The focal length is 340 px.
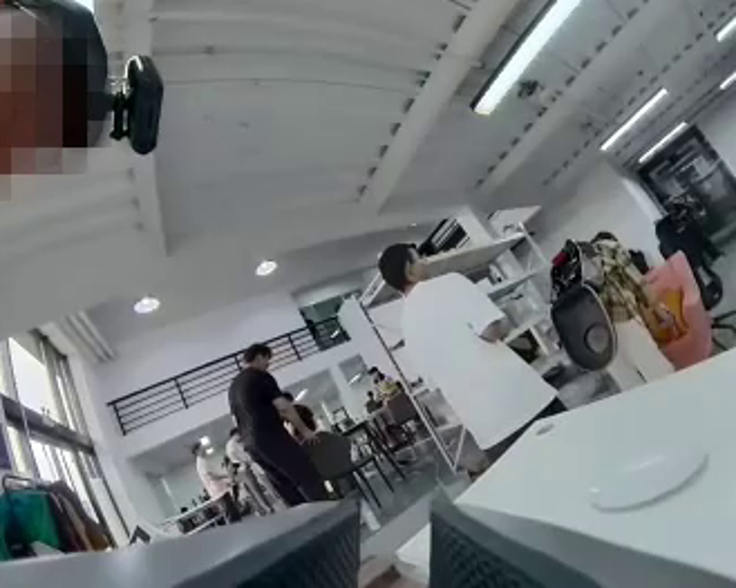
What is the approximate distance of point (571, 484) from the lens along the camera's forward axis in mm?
511

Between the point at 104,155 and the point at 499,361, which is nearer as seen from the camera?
the point at 499,361

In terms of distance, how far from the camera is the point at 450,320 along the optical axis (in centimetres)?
123.6

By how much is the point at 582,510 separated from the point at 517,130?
4.464 meters

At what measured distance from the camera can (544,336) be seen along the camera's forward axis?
3784mm

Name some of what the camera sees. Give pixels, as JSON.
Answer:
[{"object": "plate", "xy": [645, 477]}]

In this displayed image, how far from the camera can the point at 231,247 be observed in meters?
2.803

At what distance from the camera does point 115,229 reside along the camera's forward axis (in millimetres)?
2175

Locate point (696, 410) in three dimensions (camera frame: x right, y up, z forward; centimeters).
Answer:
(60.0, -19.5, 43.5)

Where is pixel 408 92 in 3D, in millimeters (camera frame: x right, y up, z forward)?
(309, 1645, 2575)

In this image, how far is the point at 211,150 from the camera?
216.6 cm

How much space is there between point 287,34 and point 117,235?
1846 millimetres

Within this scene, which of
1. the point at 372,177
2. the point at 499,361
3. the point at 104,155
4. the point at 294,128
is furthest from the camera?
the point at 372,177

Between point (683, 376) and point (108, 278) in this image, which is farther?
point (108, 278)

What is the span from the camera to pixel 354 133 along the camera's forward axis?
2730 mm

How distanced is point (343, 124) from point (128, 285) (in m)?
2.048

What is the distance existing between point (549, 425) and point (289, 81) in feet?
7.658

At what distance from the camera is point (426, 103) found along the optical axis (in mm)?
2608
